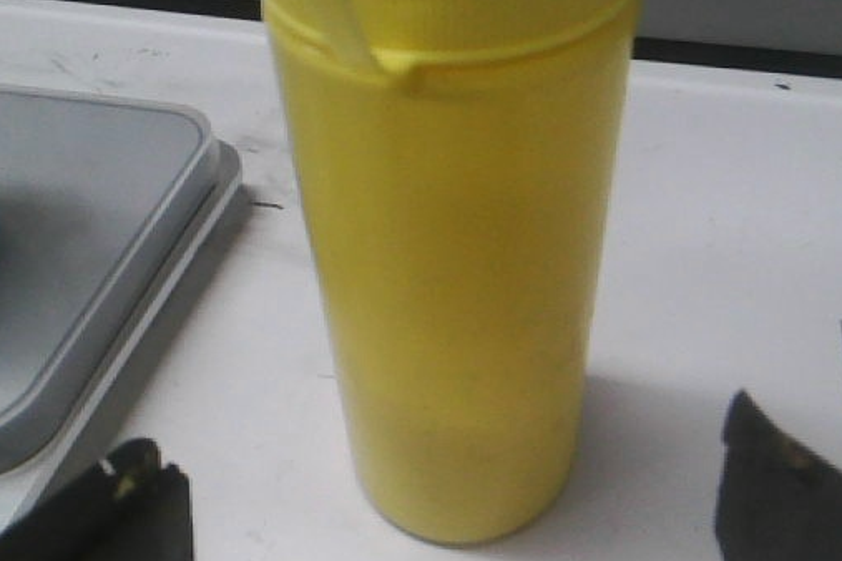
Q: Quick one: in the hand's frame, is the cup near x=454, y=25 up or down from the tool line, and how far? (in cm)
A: up 6 cm
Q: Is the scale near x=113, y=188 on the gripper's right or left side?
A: left
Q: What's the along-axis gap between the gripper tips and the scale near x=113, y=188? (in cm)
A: 16 cm
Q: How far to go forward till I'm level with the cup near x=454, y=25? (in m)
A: 0.02 m
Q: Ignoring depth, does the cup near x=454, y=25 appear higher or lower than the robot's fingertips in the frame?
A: higher
